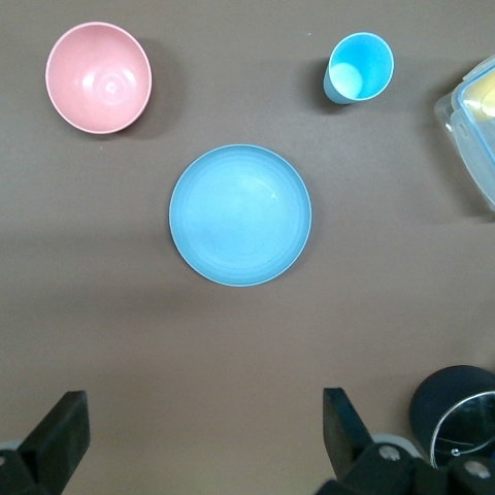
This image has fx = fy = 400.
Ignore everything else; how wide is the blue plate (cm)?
20.2 centimeters
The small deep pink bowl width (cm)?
13.4 centimeters
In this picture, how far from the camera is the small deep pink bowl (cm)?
54.2 centimeters
